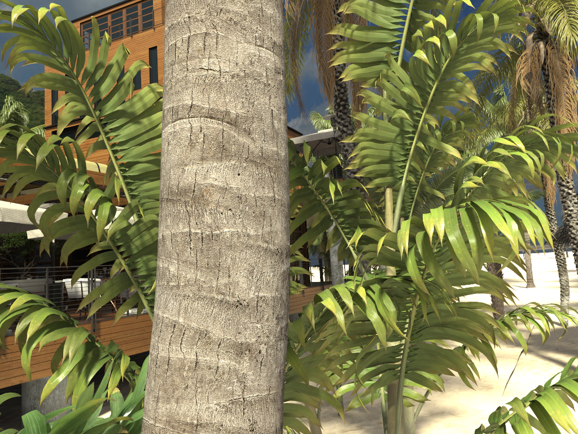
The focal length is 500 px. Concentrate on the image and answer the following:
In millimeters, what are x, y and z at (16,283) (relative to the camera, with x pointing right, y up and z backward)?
(-4634, -1298, -8498)

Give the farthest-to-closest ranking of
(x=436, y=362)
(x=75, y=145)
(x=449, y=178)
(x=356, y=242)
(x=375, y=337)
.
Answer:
1. (x=449, y=178)
2. (x=436, y=362)
3. (x=375, y=337)
4. (x=75, y=145)
5. (x=356, y=242)

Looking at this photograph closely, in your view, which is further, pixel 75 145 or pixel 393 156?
pixel 393 156

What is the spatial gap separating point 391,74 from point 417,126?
0.39 metres

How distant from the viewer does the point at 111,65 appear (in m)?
2.76

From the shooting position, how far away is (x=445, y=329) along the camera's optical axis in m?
2.78

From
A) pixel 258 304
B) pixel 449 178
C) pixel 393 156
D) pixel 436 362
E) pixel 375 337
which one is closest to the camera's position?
pixel 258 304

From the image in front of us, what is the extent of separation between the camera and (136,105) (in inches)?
112

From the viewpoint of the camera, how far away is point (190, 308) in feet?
4.41

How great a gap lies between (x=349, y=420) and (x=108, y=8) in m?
32.3

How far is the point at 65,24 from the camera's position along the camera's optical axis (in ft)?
8.50

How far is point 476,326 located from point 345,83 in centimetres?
971

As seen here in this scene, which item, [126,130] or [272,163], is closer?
[272,163]

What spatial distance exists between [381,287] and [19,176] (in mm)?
2033

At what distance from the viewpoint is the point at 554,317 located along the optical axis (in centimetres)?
2032

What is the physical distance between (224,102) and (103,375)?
42.7ft

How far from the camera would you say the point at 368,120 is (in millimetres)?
3178

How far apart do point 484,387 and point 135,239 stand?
29.7 ft

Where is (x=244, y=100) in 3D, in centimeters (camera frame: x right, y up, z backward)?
(-13, 30, -143)

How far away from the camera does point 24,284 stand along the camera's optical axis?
40.5ft

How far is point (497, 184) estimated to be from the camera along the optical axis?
3.65 m

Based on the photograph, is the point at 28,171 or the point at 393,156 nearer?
the point at 28,171

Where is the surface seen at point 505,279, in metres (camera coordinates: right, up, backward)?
(21.98, -7.30, -50.81)
